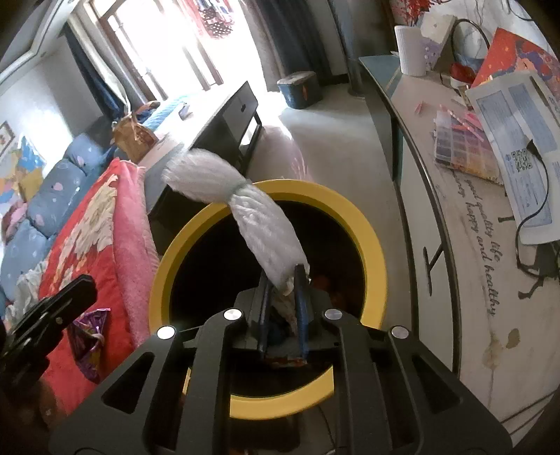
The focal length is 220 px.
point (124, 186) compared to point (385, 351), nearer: point (385, 351)
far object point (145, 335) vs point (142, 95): point (142, 95)
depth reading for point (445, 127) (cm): 30.3
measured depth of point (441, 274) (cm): 26.6
